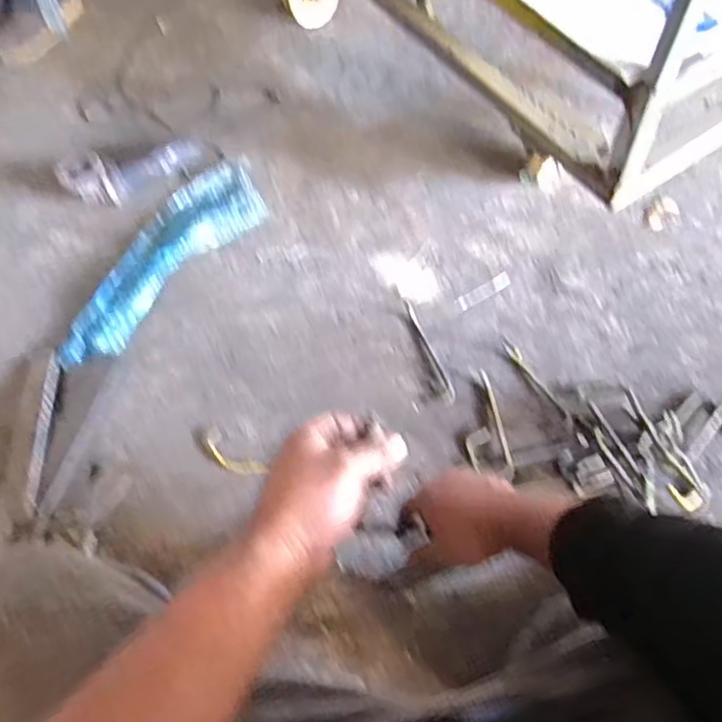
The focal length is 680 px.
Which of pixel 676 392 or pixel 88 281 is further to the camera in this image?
pixel 88 281

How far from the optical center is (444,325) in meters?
1.24

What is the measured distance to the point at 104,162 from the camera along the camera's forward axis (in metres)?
1.37

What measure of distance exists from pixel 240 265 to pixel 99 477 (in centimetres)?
47.2

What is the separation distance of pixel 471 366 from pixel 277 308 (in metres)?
0.38

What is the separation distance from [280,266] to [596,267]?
60.5 cm

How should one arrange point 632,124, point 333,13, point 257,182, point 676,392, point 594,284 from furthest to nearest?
point 333,13 → point 257,182 → point 594,284 → point 676,392 → point 632,124

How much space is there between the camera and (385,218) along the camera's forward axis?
1.37m

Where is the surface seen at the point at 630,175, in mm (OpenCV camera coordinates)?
(440, -302, 1094)

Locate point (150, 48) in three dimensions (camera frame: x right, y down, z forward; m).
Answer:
(-0.511, -0.760, 1.685)

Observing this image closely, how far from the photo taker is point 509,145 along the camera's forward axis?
1457mm

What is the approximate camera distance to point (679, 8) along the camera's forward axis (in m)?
0.84

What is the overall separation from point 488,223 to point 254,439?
2.041 ft

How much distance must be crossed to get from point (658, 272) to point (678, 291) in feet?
0.17

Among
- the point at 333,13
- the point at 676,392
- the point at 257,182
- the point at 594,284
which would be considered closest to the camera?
the point at 676,392

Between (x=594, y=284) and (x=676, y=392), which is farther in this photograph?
(x=594, y=284)

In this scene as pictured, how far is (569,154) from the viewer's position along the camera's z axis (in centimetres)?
115.7

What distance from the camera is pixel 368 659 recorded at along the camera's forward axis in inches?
38.78

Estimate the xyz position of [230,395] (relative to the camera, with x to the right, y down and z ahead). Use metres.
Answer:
(-0.230, 0.061, 1.210)

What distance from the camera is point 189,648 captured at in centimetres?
39.9

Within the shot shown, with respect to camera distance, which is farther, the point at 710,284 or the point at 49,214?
the point at 49,214

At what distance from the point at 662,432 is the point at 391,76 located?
1016mm

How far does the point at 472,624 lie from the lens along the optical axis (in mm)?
993
